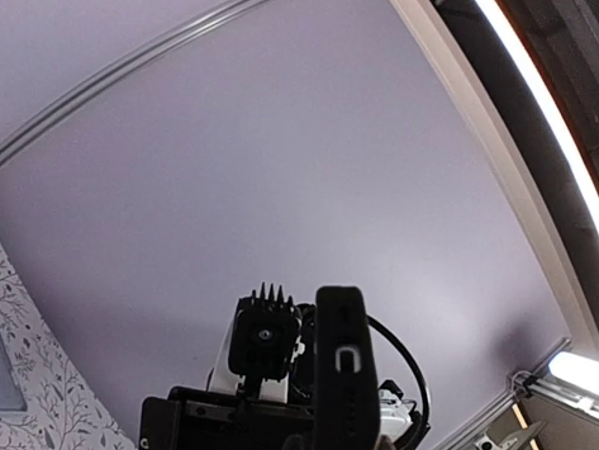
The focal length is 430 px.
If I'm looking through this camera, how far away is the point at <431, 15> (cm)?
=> Estimated at 235.3cm.
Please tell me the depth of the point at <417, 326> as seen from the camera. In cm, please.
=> The camera is 84.4cm from the point at <417, 326>.
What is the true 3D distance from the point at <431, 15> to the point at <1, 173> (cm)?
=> 244.5cm or so.
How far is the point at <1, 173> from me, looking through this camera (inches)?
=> I'd estimate 28.1in.
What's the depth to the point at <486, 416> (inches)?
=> Approximately 33.6in.
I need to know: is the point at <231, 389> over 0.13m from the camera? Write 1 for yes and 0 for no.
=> 1
